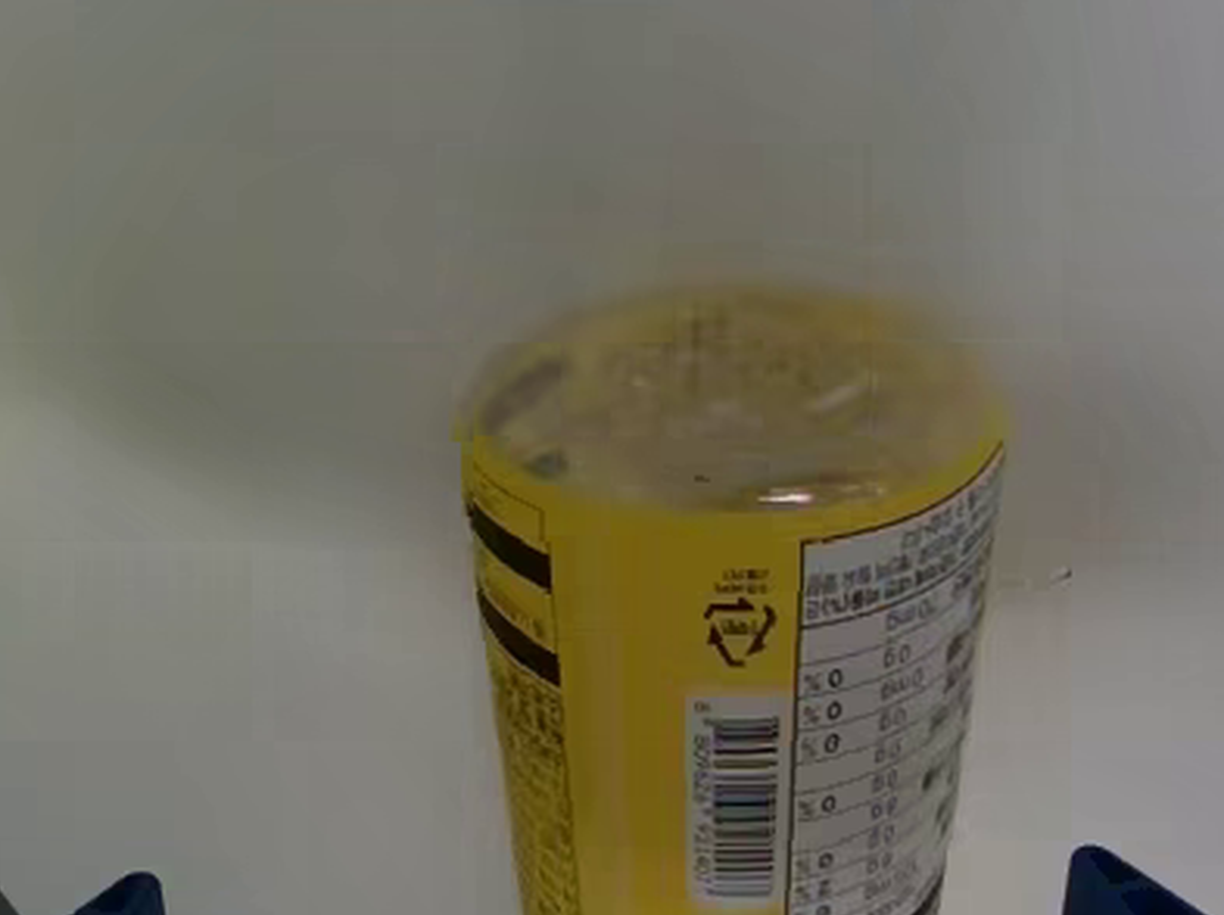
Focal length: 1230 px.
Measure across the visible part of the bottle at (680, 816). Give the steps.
Real size ≈ 5.6 cm
Endpoints: (512, 816), (951, 816)
Apparent size = 951 - 512 = 439 px
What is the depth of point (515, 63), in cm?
16.3
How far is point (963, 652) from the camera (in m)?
0.139
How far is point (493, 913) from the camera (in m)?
0.260
